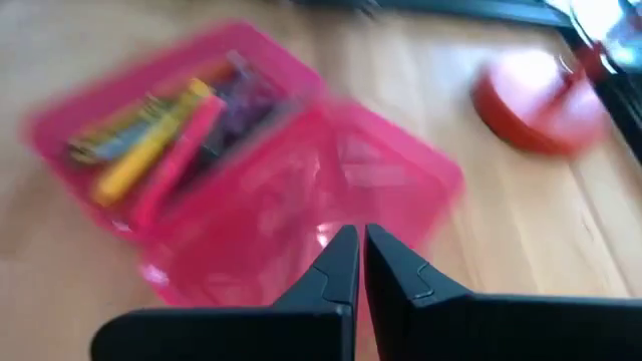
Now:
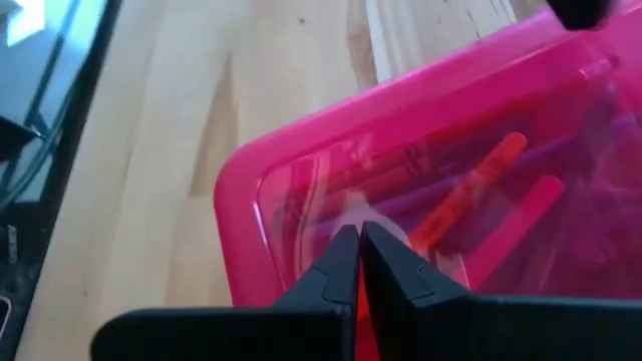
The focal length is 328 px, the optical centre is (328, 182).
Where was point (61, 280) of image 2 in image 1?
out of view
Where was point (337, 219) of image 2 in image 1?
hidden
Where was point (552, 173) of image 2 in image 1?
hidden
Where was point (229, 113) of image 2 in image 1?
[75, 225]
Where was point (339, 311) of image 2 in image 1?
on the gripper
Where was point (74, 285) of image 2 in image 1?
out of view
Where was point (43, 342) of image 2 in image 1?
out of view
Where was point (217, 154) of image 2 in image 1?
[53, 257]
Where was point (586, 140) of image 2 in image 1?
hidden
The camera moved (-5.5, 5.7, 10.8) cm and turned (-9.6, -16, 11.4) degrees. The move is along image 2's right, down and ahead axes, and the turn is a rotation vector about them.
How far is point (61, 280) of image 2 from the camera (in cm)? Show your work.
Match in image 1: out of view, so can't triangulate
Estimated depth ≈ 16.8 cm
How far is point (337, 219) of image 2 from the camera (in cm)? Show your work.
Match in image 1: hidden, so can't triangulate
Estimated depth ≈ 13.5 cm
